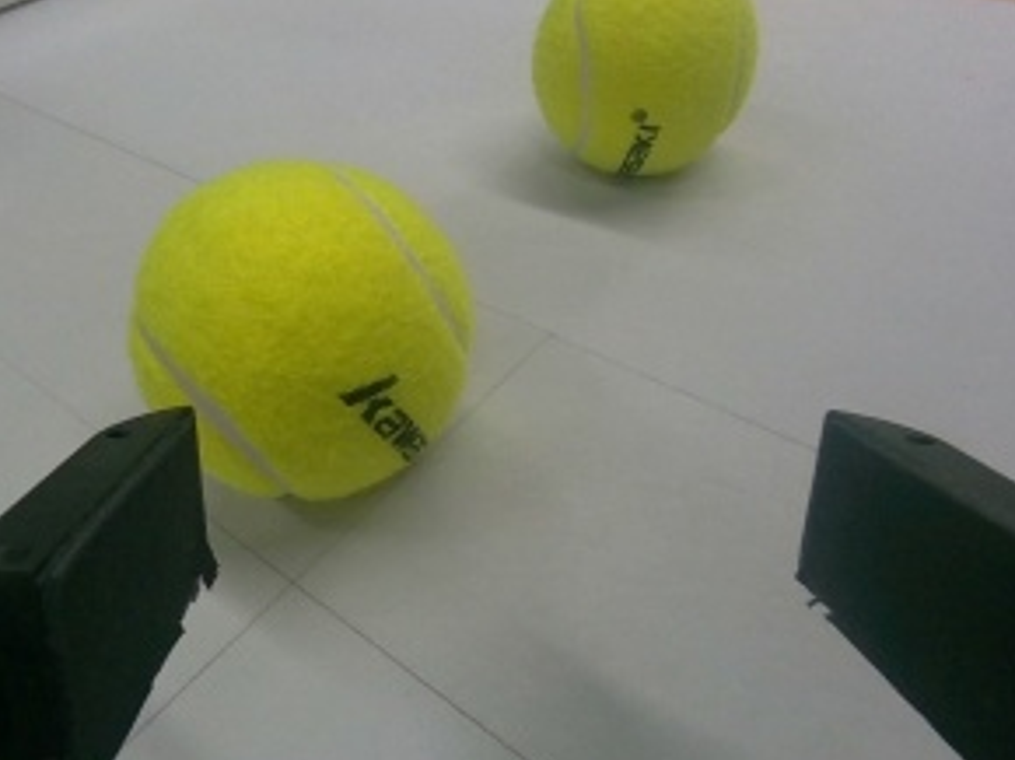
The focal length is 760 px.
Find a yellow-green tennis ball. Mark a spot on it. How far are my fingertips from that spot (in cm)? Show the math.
Where the fingertips would meet: at (492, 457), depth ≈ 11.2 cm
Yellow-green tennis ball: at (642, 54), depth ≈ 20.5 cm
Ahead = object depth − fingertip depth = 20.5 − 11.2 = 9.3 cm
Right of the fingertips ≈ 4.8 cm
Down from the fingertips ≈ -10.4 cm
Distance = √(ahead² + right² + down²) = √(9.3² + 4.8² + (-10.4)²) = 14.8 cm
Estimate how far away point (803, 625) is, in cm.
13.9
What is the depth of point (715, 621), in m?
0.141
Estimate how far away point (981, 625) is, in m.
0.071
